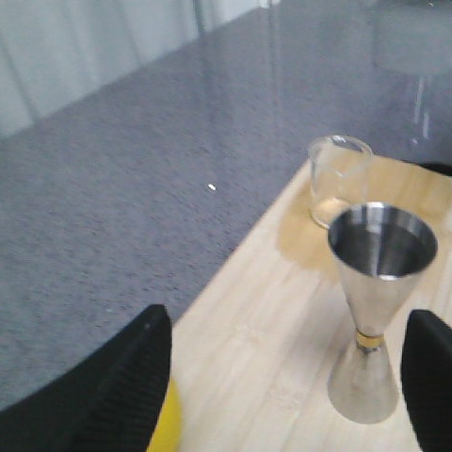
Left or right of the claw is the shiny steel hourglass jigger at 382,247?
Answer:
right
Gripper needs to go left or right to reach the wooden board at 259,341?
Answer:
left
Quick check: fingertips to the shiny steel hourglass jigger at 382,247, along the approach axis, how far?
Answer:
4.1 in
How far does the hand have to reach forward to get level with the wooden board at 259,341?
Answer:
6.0 in
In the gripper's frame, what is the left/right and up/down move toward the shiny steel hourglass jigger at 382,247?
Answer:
1.8 in to the right, 1.0 in down
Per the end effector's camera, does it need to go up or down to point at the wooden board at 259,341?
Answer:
down
